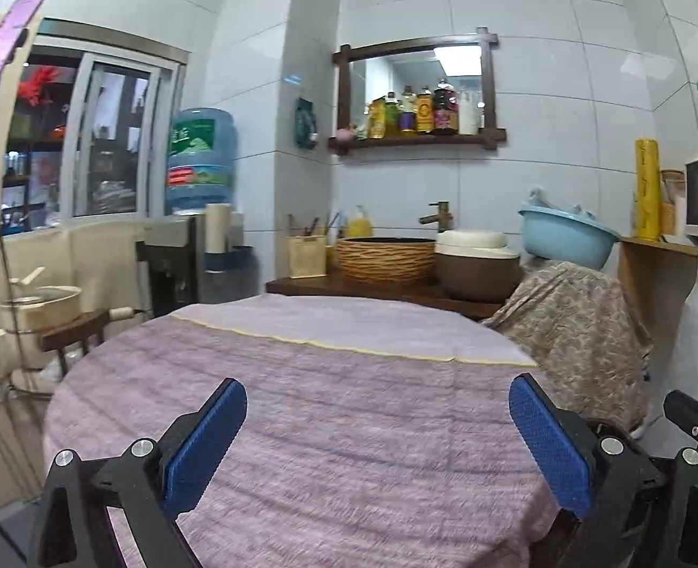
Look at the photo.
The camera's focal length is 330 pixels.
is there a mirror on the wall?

yes, there is

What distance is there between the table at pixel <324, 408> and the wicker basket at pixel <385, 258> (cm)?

Approx. 65.1 centimetres.

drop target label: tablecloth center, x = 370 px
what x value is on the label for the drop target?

The label gives x = 370 px.

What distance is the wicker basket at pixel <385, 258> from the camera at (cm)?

Approx. 95.6 centimetres.

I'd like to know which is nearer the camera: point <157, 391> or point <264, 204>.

Point <157, 391>.

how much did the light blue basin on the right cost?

Can't tell the basin's price from a photo.

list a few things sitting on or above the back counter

woven basin, faucet, framed mirror, bottles

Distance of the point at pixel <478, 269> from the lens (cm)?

Approx. 77.9 centimetres.

